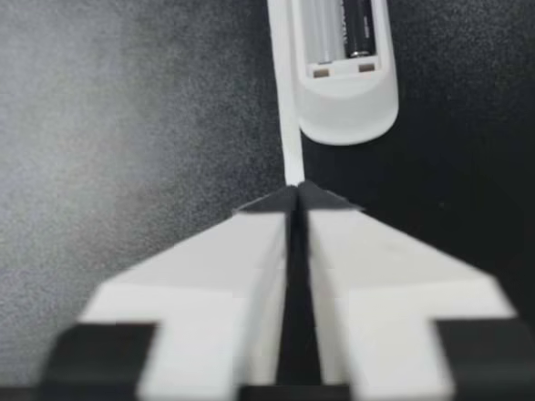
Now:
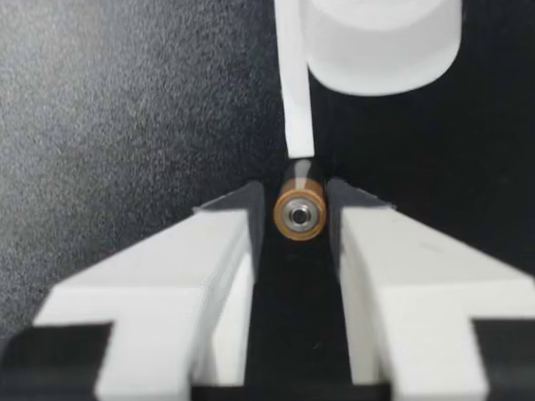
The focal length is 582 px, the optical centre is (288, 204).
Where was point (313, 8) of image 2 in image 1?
[301, 86]
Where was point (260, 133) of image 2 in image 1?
[268, 175]
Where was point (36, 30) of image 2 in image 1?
[117, 110]
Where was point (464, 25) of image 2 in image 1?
[403, 100]
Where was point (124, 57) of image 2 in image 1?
[175, 127]
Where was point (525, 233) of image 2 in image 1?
[460, 242]
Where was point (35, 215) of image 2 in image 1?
[105, 239]
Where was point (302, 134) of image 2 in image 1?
[296, 174]
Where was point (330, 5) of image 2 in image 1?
[312, 83]
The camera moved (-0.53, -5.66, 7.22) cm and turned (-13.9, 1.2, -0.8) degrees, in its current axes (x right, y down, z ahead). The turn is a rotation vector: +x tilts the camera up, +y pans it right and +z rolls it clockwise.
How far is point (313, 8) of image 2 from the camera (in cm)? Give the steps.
Match in image 1: (301, 86)
Lens distortion: small
Without the rotation = (301, 86) rotated by (13.9, -1.2, 0.8) degrees = (292, -72)
Disparity in y = -72 - 8 = -80 px
Pixels from centre = -72 - 204 = -276 px
Depth = (focal length * move down - pixels from centre * move ahead) / disparity = (582 * (-5.66) - (-276) * 7.22) / (-80) = (-3294.12 - (-1992.72)) / (-80) = -1301.4 / (-80) = 16.3 cm
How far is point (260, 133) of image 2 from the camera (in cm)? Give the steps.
Match in image 1: (268, 175)
Lens distortion: small
Without the rotation = (268, 175) rotated by (13.9, -1.2, 0.8) degrees = (256, 28)
Disparity in y = 28 - 133 = -105 px
Pixels from centre = 28 - 204 = -176 px
Depth = (focal length * move down - pixels from centre * move ahead) / disparity = (582 * (-5.66) - (-176) * 7.22) / (-105) = (-3294.12 - (-1270.72)) / (-105) = -2023.4 / (-105) = 19.3 cm
